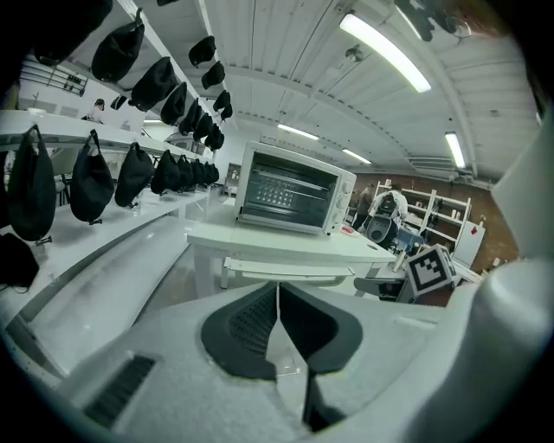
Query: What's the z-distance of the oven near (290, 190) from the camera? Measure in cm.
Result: The depth of the oven near (290, 190) is 46 centimeters.
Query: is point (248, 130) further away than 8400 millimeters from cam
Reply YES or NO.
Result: NO.
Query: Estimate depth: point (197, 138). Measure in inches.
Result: The distance from the camera to point (197, 138) is 35 inches.
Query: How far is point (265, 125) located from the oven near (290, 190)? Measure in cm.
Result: As the crow flies, point (265, 125) to the oven near (290, 190) is 421 centimeters.
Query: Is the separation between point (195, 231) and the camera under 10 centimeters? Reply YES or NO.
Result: NO.
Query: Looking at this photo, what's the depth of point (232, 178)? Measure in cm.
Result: Looking through the camera, point (232, 178) is about 447 centimeters away.
